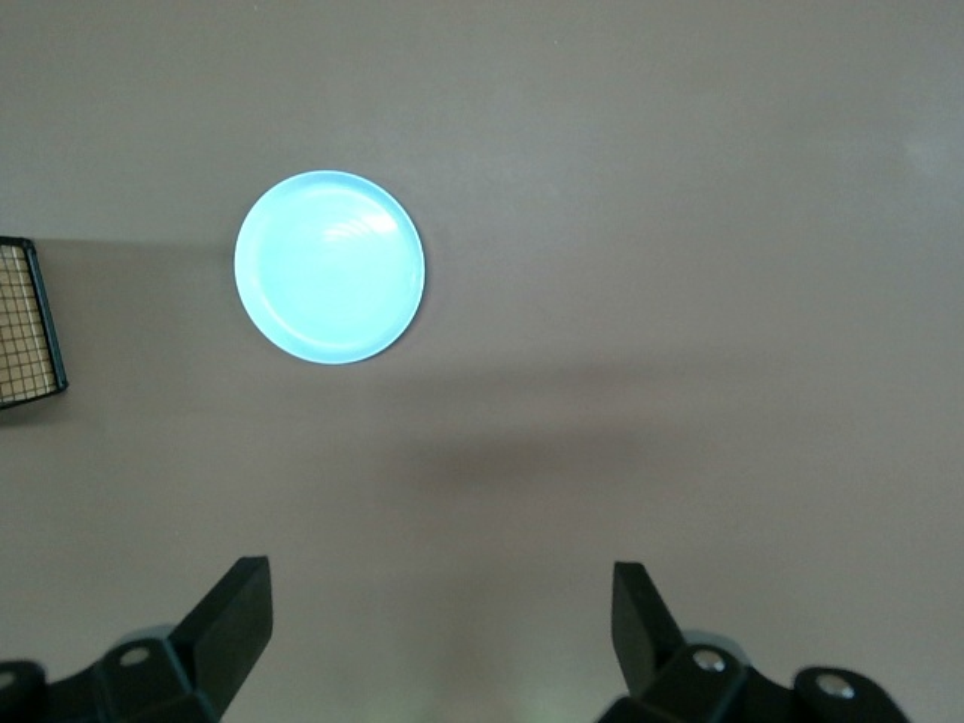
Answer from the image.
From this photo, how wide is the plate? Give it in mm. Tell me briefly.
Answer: 185 mm wide.
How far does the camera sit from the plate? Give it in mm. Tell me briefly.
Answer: Around 578 mm.
